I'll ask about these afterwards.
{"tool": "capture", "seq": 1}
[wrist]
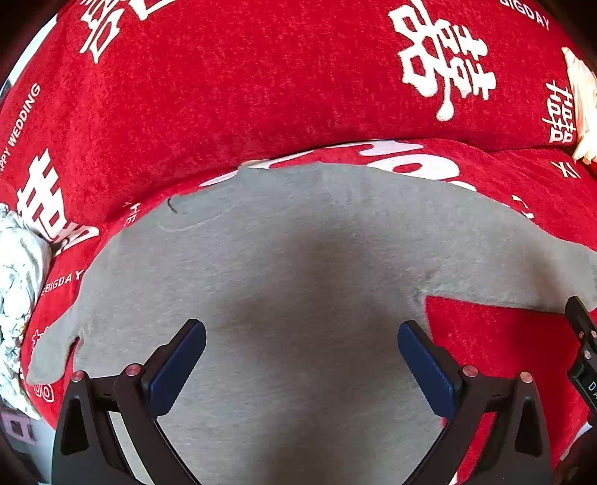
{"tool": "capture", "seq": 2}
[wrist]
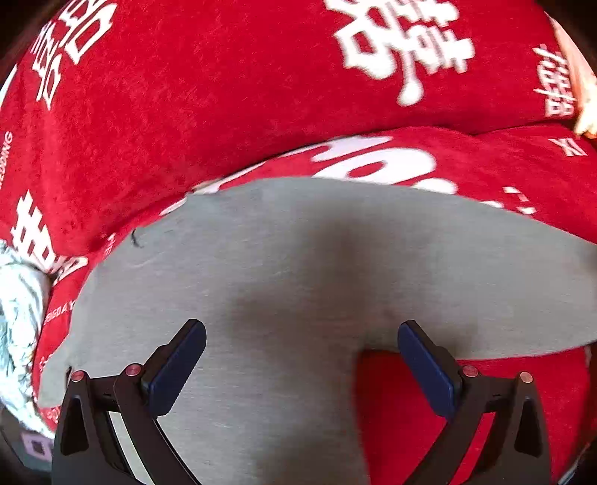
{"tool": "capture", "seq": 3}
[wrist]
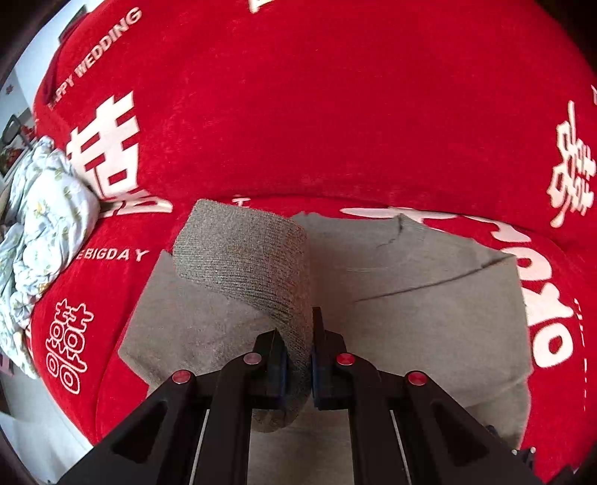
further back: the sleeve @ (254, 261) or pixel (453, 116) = pixel (453, 116)
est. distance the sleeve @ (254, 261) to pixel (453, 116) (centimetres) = 24.8
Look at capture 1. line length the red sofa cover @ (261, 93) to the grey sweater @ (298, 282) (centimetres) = 21.3
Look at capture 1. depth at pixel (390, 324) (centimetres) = 14.7
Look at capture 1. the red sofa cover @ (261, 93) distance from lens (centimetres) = 21.3
